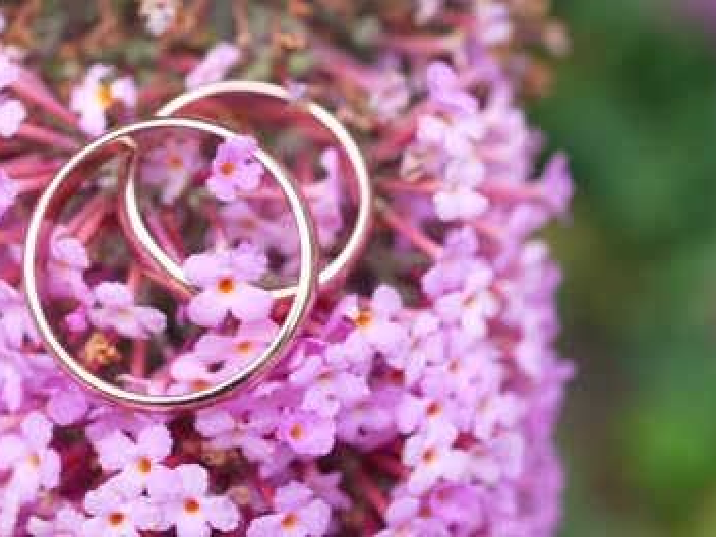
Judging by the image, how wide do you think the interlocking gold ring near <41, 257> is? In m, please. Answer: 0.021m.
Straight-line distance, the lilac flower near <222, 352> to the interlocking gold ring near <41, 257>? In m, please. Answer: 0.015m.
